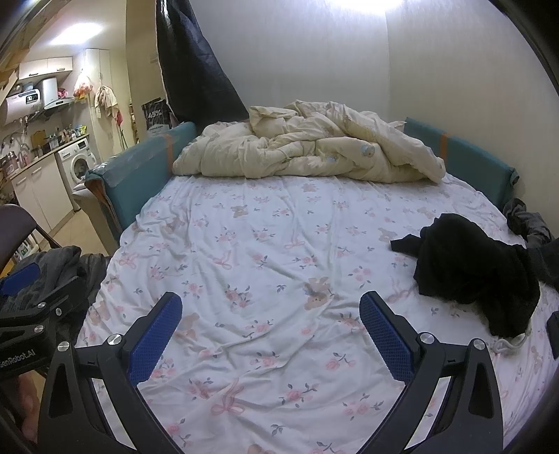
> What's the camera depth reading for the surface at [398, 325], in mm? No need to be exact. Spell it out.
seventy-four millimetres
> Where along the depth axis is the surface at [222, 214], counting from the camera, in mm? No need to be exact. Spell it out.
five hundred ninety-nine millimetres
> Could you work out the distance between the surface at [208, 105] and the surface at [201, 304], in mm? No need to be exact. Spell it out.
one thousand one hundred thirty-four millimetres
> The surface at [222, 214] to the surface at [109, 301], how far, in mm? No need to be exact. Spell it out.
three hundred eighty-one millimetres
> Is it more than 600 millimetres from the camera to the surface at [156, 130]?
yes
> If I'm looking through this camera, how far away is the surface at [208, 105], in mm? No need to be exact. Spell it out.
one thousand fifty-five millimetres
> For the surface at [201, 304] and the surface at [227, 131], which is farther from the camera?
the surface at [227, 131]
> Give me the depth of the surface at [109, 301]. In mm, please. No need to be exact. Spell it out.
three hundred thirty millimetres
